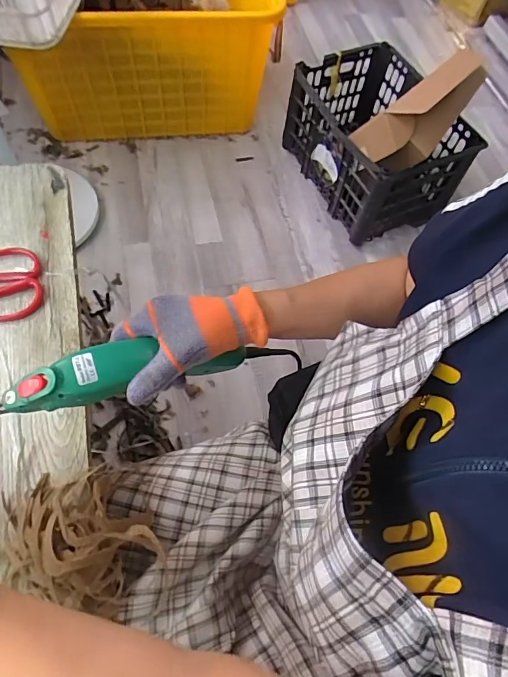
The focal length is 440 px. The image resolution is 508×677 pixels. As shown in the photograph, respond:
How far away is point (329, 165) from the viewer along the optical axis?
4.168ft

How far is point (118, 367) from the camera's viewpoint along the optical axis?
36.5 cm

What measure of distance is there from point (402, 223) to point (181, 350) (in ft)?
3.748

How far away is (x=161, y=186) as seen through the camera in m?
1.411

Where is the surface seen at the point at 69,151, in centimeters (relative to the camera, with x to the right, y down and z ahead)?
(-60.1, -61.0, 141.9)

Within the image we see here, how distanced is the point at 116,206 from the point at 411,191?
0.878 meters

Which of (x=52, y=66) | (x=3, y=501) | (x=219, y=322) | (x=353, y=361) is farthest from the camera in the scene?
(x=52, y=66)

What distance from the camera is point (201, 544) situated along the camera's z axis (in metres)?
0.436

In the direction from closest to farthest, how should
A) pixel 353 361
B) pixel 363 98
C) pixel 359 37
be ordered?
pixel 353 361, pixel 363 98, pixel 359 37

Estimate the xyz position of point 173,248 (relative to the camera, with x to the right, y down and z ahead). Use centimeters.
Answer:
(-23.1, -25.9, 125.4)

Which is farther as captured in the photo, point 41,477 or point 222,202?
point 222,202

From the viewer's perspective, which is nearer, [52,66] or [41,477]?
[41,477]

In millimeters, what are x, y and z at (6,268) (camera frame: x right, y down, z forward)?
(-312, -88, 548)

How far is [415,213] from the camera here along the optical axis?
1311 millimetres

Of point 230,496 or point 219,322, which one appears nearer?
point 219,322

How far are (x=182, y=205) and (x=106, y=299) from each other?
0.391 m

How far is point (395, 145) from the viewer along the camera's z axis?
1.042 m

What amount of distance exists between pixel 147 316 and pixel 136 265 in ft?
2.998

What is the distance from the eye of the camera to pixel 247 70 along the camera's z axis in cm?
134.3

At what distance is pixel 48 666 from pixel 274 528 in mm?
261

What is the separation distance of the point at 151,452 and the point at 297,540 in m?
0.730

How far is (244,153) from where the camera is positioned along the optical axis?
1462 millimetres

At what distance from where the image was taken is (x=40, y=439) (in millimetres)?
455
